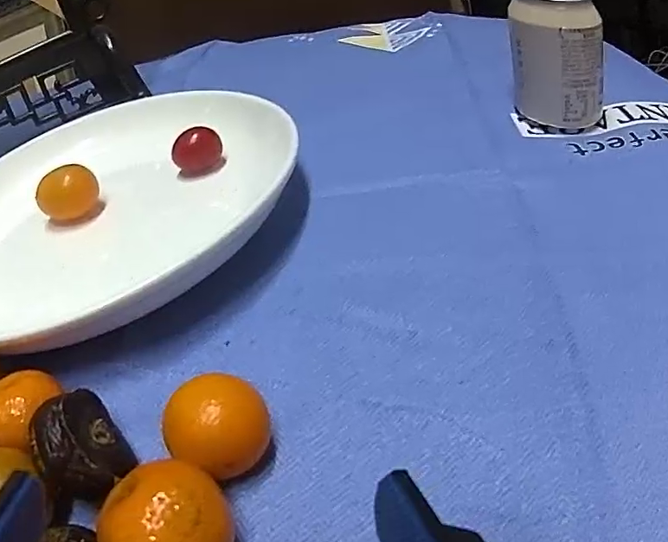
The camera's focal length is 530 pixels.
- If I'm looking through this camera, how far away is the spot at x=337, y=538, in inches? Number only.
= 5.8
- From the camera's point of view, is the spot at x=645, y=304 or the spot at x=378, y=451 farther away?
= spot at x=645, y=304
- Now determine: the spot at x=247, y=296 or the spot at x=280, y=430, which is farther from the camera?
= spot at x=247, y=296
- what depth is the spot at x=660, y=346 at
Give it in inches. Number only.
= 7.3
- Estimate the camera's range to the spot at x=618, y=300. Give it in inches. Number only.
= 8.1
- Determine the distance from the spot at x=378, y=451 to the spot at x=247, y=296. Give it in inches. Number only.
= 3.9
